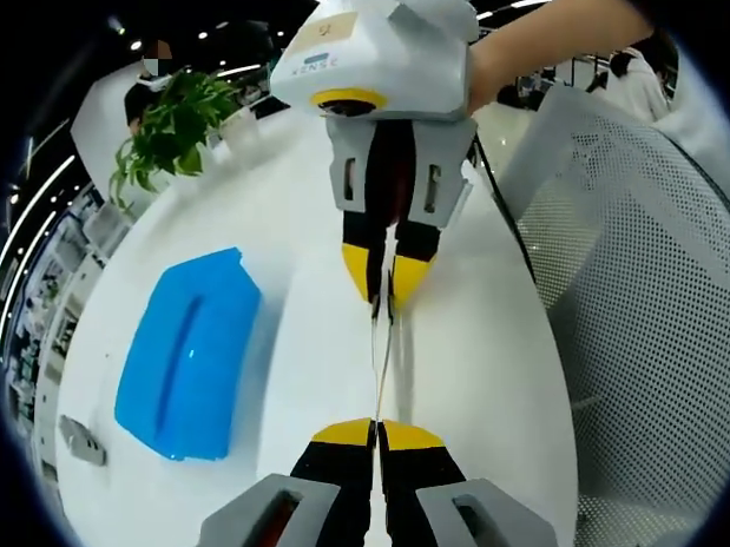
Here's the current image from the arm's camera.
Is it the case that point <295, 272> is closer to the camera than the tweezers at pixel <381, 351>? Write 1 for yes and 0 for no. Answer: 0
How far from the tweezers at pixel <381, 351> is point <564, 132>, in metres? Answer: Approximately 0.270m
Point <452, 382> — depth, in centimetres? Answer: Approximately 13.8cm
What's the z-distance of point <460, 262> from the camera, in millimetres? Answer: Approximately 199mm
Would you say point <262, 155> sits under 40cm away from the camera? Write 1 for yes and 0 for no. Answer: 0
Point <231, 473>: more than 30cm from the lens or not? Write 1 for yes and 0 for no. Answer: 0
